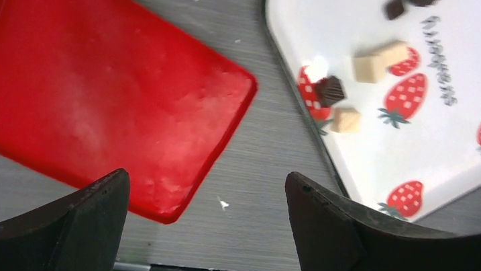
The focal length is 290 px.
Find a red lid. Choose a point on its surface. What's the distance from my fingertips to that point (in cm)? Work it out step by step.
Where the fingertips would meet: pixel (206, 176), depth ≈ 14.9 cm
Red lid: pixel (100, 100), depth ≈ 30.0 cm
Ahead = object depth - fingertip depth = 30.0 - 14.9 = 15.1 cm
Right of the fingertips ≈ -11.2 cm
Down from the fingertips ≈ -6.1 cm
Distance = √(ahead² + right² + down²) = √(15.1² + (-11.2)² + (-6.1)²) = 19.8 cm
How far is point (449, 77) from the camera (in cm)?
33.0
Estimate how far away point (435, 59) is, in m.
0.321
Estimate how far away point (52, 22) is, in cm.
27.2
